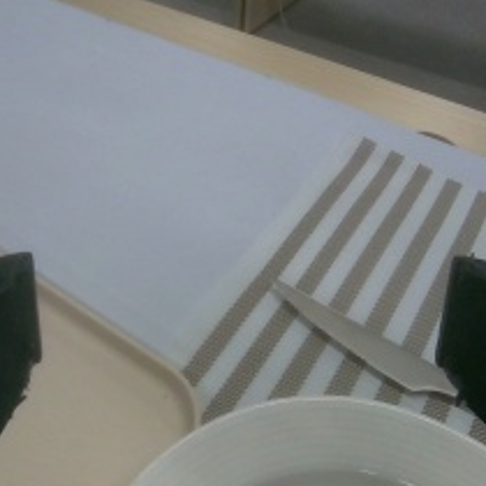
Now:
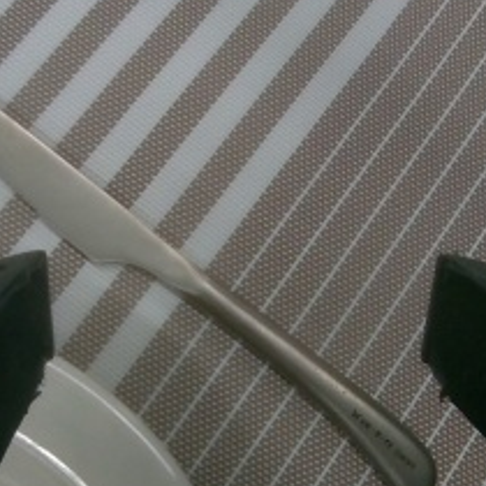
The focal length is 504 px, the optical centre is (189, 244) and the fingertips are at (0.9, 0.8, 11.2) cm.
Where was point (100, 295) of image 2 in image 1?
[418, 414]
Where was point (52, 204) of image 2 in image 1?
[372, 358]
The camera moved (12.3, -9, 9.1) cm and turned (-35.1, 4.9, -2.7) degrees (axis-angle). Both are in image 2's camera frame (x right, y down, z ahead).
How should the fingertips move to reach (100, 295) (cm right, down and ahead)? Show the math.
In image 1: (418, 414)
Lens distortion: small
Without the rotation = (418, 414) rotated by (35.1, -4.9, 2.7) degrees = (363, 104)
Parallax in x = 363 - 100 = 263 px
Pixels from centre = 363 - 189 = 174 px
Depth = (focal length · move right - pixels from centre · move ahead) / parallax = (504 · 12.3 - 174 · 9.1) / 263 = (6199.2 - 1583.4) / 263 = 4615.8 / 263 = 17.6 cm
Right of the camera = (x - centre x) · depth / focal length = (100 - 189) · 17.6 / 504 = -3.1 cm
Down from the camera = (y - centre y) · depth / focal length = (295 - 244) · 17.6 / 504 = 1.8 cm
From the fingertips = (right, down, depth) - fingertips = (-3.1, 1.8, 17.6) - (0.9, 0.8, 11.2) = (-4.0, 1.0, 6.4) cm
Between the fingers? no
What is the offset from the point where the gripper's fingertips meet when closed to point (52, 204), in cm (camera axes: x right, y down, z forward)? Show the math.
In image 1: (372, 358)
Lens distortion: small
Without the rotation = (372, 358) rotated by (35.1, -4.9, 2.7) degrees = (333, 46)
Parallax in x = 333 - 52 = 281 px
Pixels from centre = 333 - 189 = 144 px
Depth = (focal length · move right - pixels from centre · move ahead) / parallax = (504 · 12.3 - 144 · 9.1) / 281 = (6199.2 - 1310.4) / 281 = 4888.8 / 281 = 17.4 cm
Right of the camera = (x - centre x) · depth / focal length = (52 - 189) · 17.4 / 504 = -4.7 cm
Down from the camera = (y - centre y) · depth / focal length = (204 - 244) · 17.4 / 504 = -1.4 cm
From the fingertips = (right, down, depth) - fingertips = (-4.7, -1.4, 17.4) - (0.9, 0.8, 11.2) = (-5.6, -2.2, 6.2) cm
Between the fingers? no
